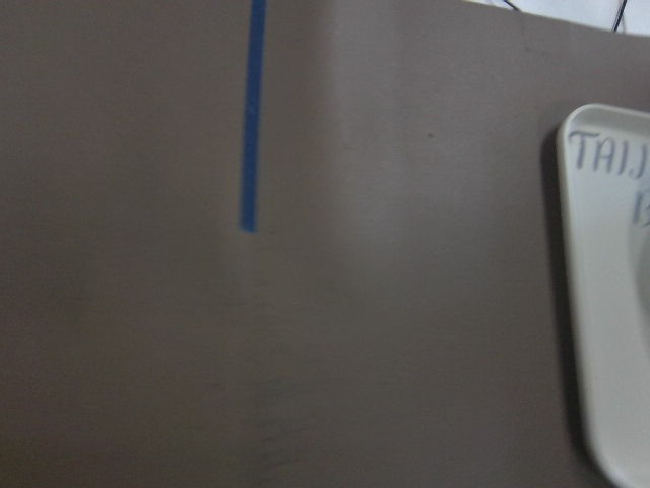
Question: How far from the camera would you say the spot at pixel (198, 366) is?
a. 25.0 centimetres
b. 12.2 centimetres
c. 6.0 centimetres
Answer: a

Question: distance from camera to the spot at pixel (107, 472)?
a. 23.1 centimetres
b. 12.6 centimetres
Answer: a

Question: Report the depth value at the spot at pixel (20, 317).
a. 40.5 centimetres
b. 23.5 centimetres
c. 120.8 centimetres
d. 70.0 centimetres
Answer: b

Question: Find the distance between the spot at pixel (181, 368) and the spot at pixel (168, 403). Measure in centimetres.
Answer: 1.8 centimetres

